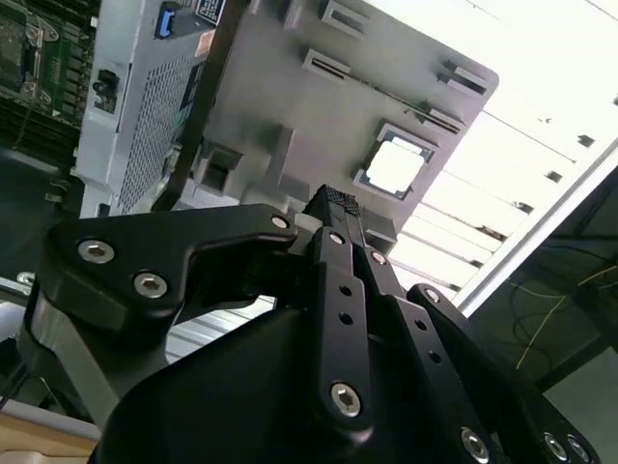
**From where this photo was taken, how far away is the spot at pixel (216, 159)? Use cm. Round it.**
35 cm

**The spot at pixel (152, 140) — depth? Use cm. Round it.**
26 cm

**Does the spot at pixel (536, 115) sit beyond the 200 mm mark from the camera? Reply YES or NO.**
YES

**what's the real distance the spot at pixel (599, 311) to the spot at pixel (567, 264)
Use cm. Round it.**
21 cm

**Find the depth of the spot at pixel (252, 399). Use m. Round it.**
0.07 m

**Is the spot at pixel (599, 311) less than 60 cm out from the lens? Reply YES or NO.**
NO

